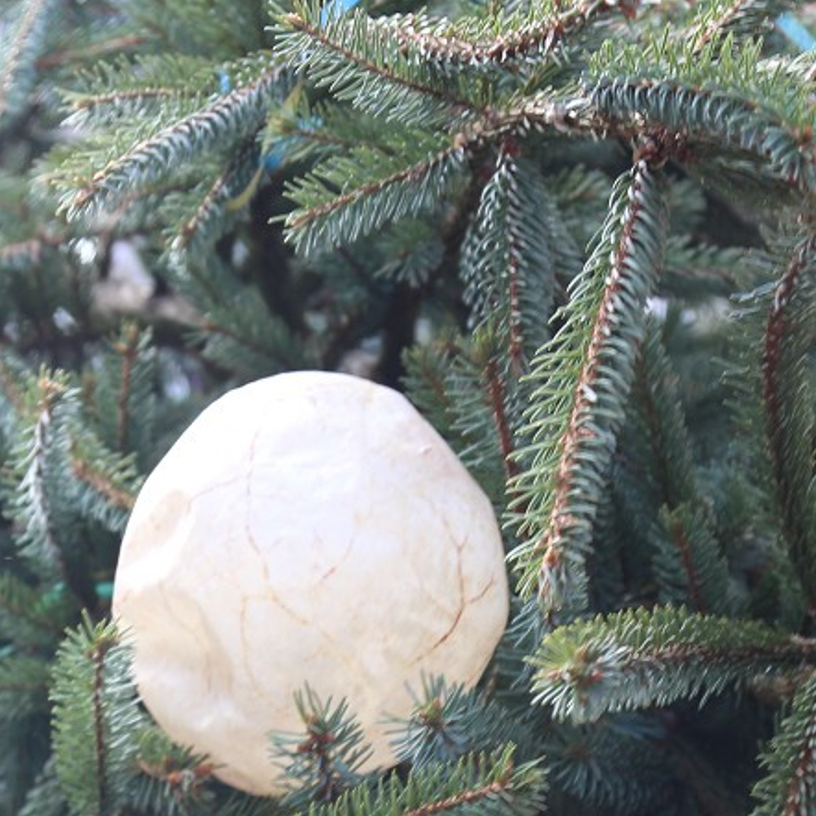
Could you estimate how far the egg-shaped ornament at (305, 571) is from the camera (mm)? From where the picture was taken, the egg-shaped ornament at (305, 571) is about 425 mm away.
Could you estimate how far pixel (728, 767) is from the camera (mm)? From where the picture was taken, pixel (728, 767) is about 489 mm away.
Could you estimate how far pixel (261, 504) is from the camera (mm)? From where the picture was taken, pixel (261, 504) is about 431 mm away.
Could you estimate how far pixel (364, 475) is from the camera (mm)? From where the picture was taken, pixel (364, 475) is about 432 mm away.
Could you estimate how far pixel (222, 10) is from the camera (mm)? From where the picture was taken, pixel (222, 10) is about 517 mm away.
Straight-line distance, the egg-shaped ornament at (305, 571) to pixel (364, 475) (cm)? The egg-shaped ornament at (305, 571) and pixel (364, 475) sit about 2.6 cm from each other.
